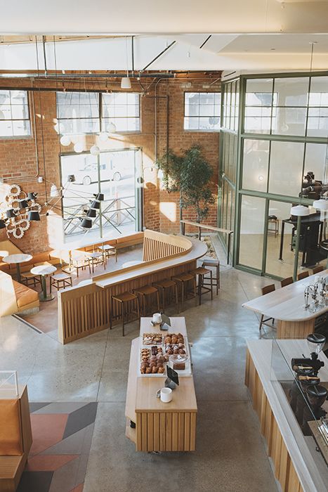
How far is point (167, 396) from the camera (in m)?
5.699
